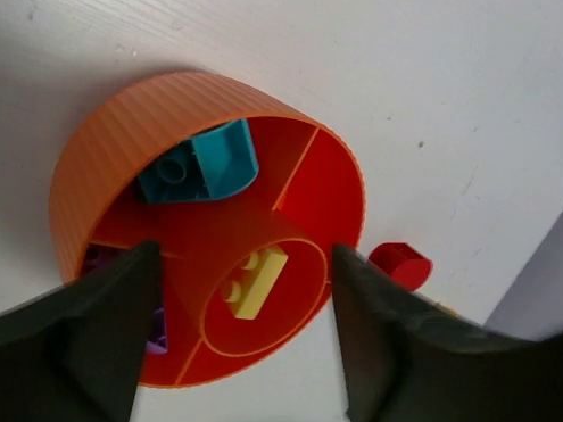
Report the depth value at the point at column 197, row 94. 7.3 inches.
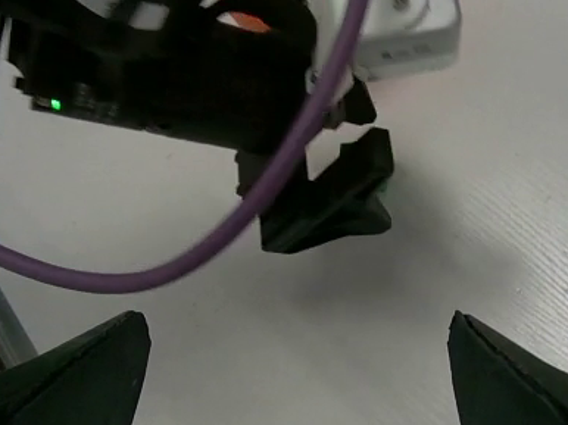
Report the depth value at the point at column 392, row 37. 8.4 inches.
